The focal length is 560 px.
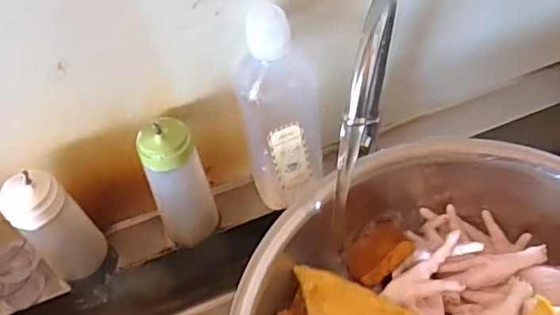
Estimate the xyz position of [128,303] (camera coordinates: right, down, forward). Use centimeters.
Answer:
(-21.2, 20.4, 78.9)

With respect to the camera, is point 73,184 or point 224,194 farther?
point 224,194

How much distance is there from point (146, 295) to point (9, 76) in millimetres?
394

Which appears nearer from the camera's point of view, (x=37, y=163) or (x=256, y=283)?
(x=256, y=283)

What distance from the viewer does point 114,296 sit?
0.771m

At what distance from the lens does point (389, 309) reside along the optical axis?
53.3 cm

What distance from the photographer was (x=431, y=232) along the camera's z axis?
0.629 m

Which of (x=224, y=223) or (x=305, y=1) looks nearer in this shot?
(x=305, y=1)

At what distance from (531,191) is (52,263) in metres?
0.545

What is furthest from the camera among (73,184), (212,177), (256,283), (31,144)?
(212,177)

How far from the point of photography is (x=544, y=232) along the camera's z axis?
24.42 inches

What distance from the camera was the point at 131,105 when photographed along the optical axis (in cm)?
56.7

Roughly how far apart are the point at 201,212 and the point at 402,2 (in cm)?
32.4

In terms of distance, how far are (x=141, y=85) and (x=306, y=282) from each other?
255 millimetres

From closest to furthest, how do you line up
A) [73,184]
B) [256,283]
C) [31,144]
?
[256,283] → [31,144] → [73,184]

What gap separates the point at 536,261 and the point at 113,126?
453 mm

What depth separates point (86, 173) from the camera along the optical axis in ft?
2.055

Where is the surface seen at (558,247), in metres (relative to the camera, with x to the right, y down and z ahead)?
(0.316, 0.101, 0.625)

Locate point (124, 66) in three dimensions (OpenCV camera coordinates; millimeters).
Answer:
(-146, -85, 532)

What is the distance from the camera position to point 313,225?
0.607 m

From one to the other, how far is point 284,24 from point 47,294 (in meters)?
0.427

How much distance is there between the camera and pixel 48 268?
661 millimetres

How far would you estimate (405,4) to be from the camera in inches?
23.66
